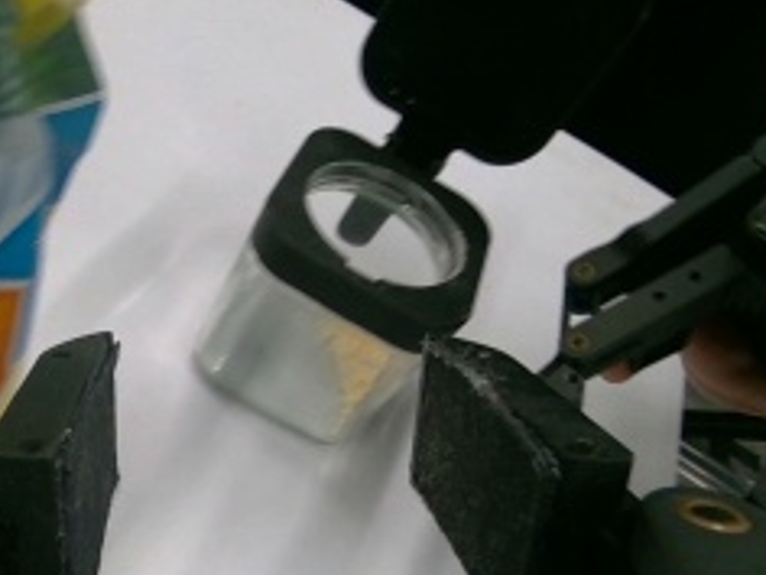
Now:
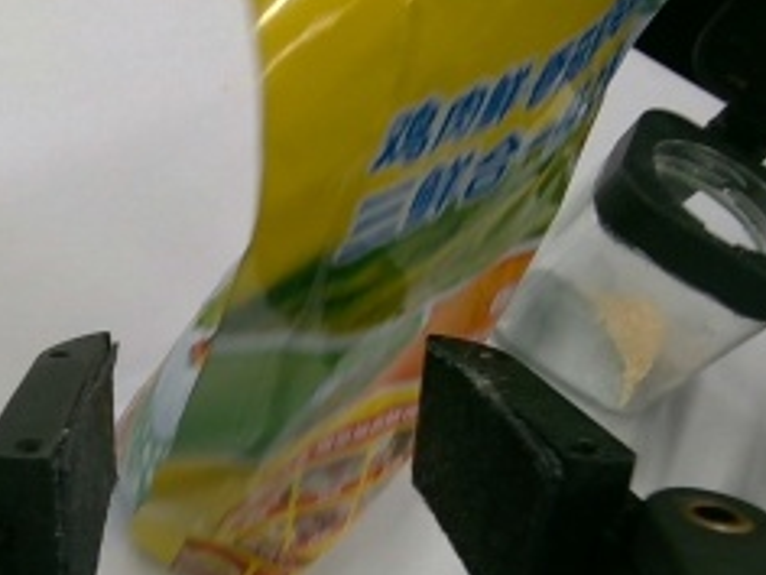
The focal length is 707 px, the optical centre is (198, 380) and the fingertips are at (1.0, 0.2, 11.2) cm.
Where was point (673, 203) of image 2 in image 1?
[316, 241]
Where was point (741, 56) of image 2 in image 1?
[405, 70]
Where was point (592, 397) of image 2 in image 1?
[299, 427]
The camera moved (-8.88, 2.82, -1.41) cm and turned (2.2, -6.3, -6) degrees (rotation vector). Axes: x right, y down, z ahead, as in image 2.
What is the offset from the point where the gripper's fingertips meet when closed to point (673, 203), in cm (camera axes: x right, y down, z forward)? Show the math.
In image 1: (316, 241)
Lens distortion: small
With the camera's turn undone = (316, 241) rotated by (-2.2, 6.3, 6) degrees = (409, 283)
Shift in x = 409 − 673 = -264 px
Pixels from centre = 409 − 198 = 211 px
Depth = (focal length × move right − pixels from centre × move ahead) / shift = (707 × (-8.88) − 211 × (-1.41)) / (-264) = (-6278.16 − (-297.51)) / (-264) = -5980.65 / (-264) = 22.7 cm
Right of the camera ≈ 15.4 cm
Down from the camera ≈ -5.8 cm
Offset = (right, down, depth) − fingertips = (15.4, -5.8, 22.7) − (1.0, 0.2, 11.2) = (14.4, -6.0, 11.5) cm
Would the fingertips close on that exact spot? no
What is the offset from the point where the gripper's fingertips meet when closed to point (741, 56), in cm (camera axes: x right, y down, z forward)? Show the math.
In image 1: (405, 70)
Lens distortion: small
With the camera's turn undone = (405, 70) rotated by (-2.2, 6.3, 6) degrees = (520, 118)
Shift in x = 520 − 741 = -221 px
Pixels from centre = 520 − 198 = 322 px
Depth = (focal length × move right − pixels from centre × move ahead) / shift = (707 × (-8.88) − 322 × (-1.41)) / (-221) = (-6278.16 − (-454.02)) / (-221) = -5824.14 / (-221) = 26.4 cm
Right of the camera ≈ 20.5 cm
Down from the camera ≈ -12.2 cm
Offset = (right, down, depth) − fingertips = (20.5, -12.2, 26.4) − (1.0, 0.2, 11.2) = (19.5, -12.4, 15.2) cm
Would the fingertips close on that exact spot? no
